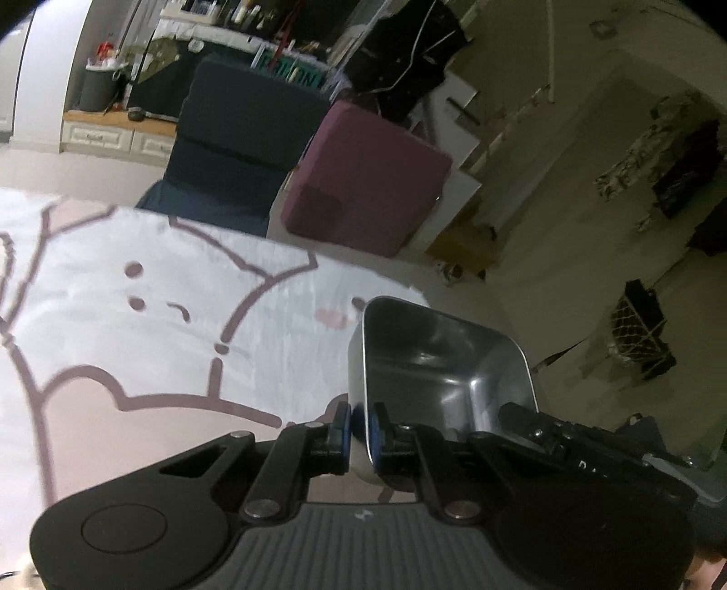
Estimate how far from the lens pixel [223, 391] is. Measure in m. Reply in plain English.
The camera is 0.27 m from pixel [223, 391].
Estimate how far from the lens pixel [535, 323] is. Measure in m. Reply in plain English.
The camera is 2.28 m from pixel [535, 323].
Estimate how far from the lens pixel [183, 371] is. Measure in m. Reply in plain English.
The camera is 0.26 m from pixel [183, 371].
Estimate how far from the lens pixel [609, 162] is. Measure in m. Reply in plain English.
The camera is 1.73 m from pixel [609, 162].
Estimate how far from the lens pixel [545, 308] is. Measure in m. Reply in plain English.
The camera is 2.22 m from pixel [545, 308].
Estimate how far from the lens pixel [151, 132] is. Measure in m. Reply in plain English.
The camera is 1.32 m from pixel [151, 132].
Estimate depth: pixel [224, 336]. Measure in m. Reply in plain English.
Around 0.30 m.
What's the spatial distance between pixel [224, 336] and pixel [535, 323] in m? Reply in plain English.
My estimate is 2.42 m.
